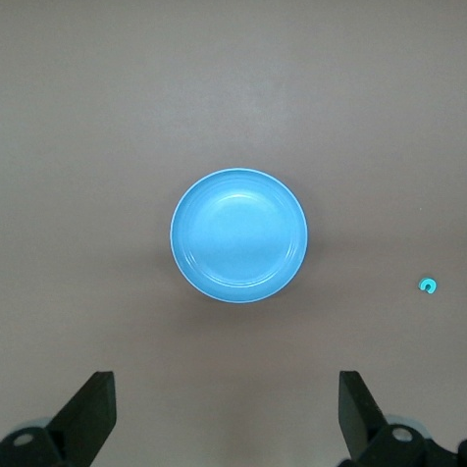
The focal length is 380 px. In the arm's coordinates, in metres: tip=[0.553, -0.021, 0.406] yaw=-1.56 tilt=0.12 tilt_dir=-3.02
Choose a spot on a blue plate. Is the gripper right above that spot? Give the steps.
Blue plate: pixel (239, 231)
Spot straight below the gripper: (241, 222)
Offset right in the picture ~ -0.003 m
Offset up in the picture ~ -0.013 m
Picture right, in the arm's axes = (cos(yaw), sin(yaw)) = (cos(-1.56), sin(-1.56)) = (0.011, -1.000)
Picture up, in the arm's axes = (-sin(yaw), cos(yaw)) = (1.000, 0.011)
Move = offset right * picture right + offset up * picture up = -0.003 * (0.011, -1.000) + (-0.013) * (1.000, 0.011) = (-0.013, 0.003) m
Target = tip + move = (0.553, -0.021) + (-0.013, 0.003) = (0.540, -0.018) m
Length of the move = sqrt((-0.013)**2 + 0.003**2) = 0.013 m
Lined up (within 0.02 m)? 0.013 < 0.02, so yes
